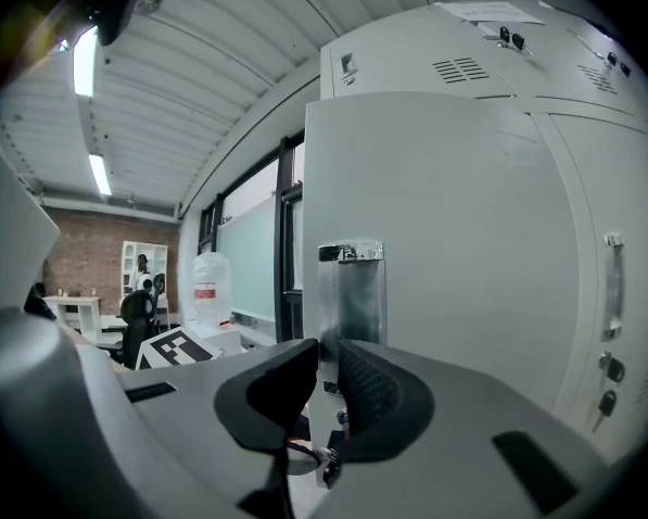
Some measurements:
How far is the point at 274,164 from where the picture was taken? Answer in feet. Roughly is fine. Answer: The depth is 6 feet.
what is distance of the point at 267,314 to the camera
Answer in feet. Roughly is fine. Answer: 5 feet.
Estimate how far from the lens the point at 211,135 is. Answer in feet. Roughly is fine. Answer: Estimated at 5 feet.
